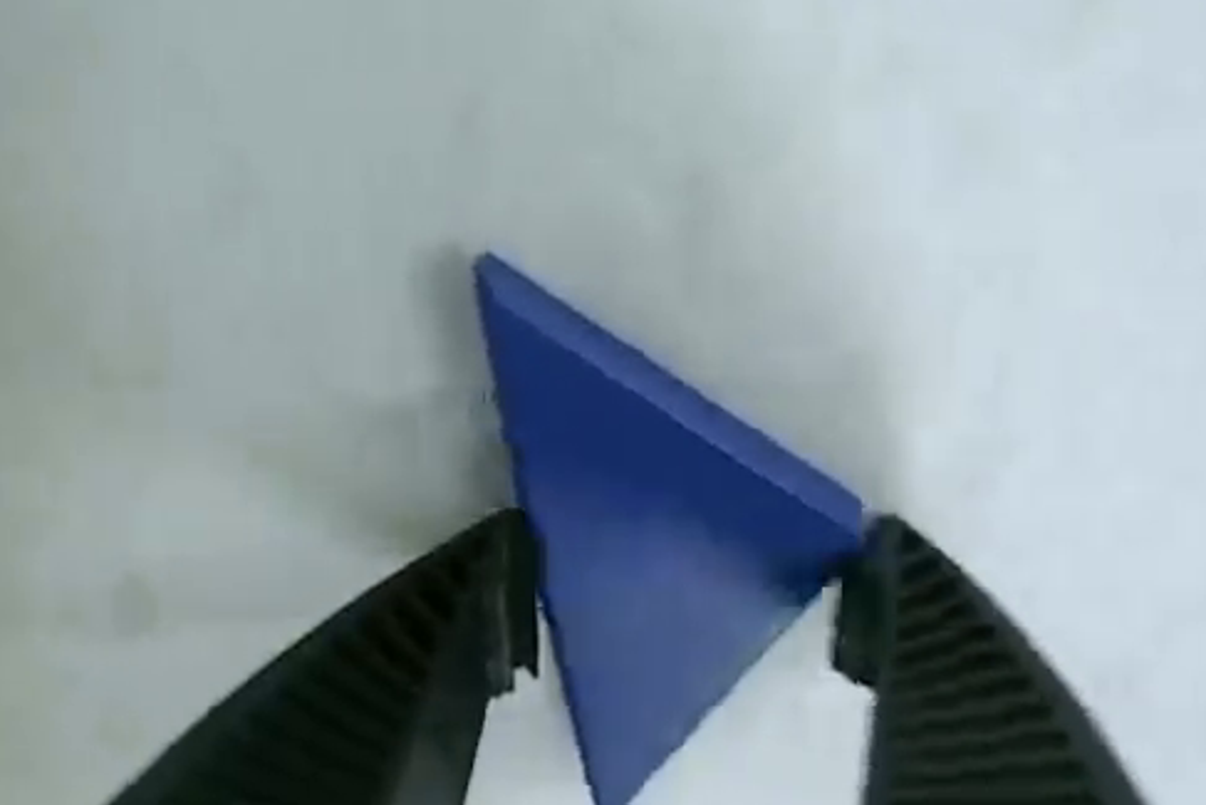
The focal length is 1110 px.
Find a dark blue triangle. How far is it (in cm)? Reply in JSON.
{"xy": [652, 513], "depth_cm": 11.4}
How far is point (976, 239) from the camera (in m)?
0.10
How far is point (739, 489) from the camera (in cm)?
11.2
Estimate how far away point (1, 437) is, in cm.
11.7
